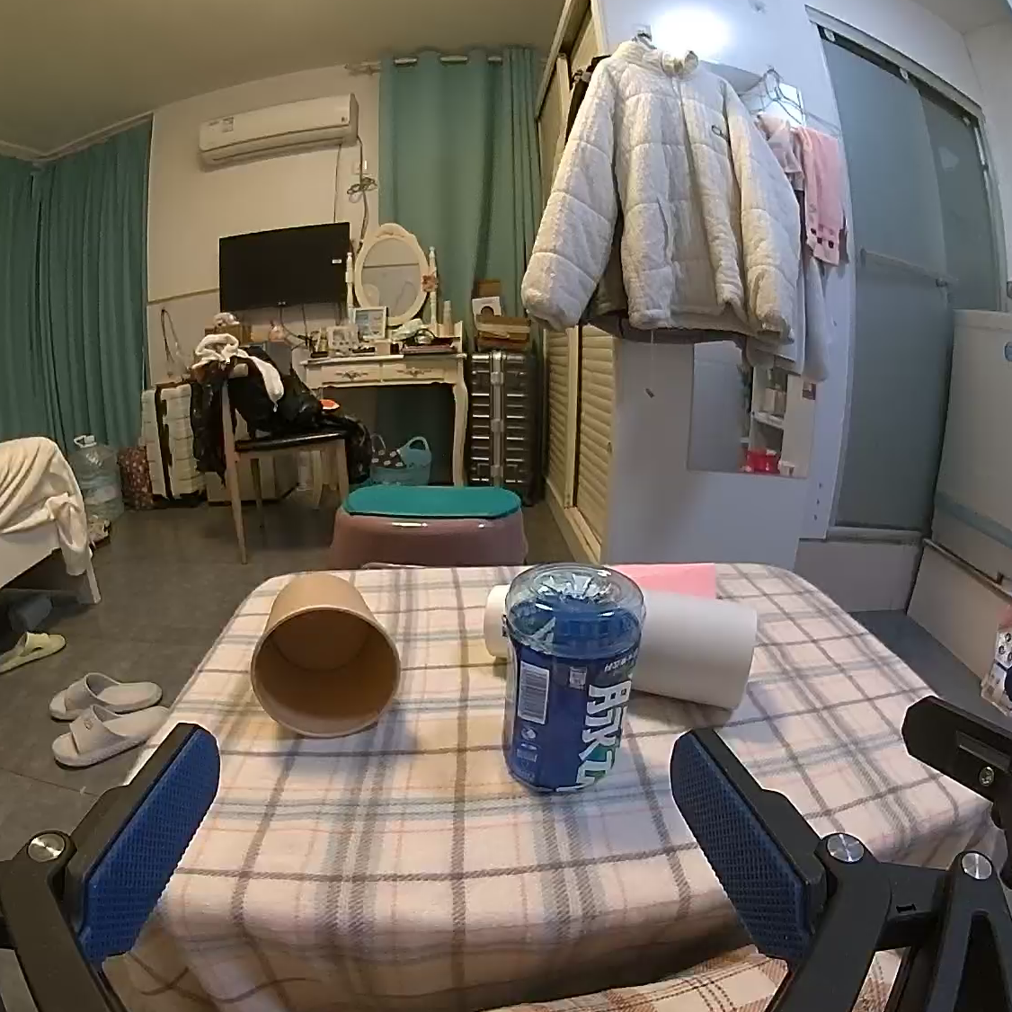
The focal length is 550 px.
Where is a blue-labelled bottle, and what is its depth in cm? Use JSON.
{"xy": [571, 616], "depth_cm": 25.3}
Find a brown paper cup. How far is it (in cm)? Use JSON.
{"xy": [326, 665], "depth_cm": 38.7}
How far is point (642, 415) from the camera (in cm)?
126.2
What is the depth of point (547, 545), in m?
2.118
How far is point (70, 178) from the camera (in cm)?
230.5
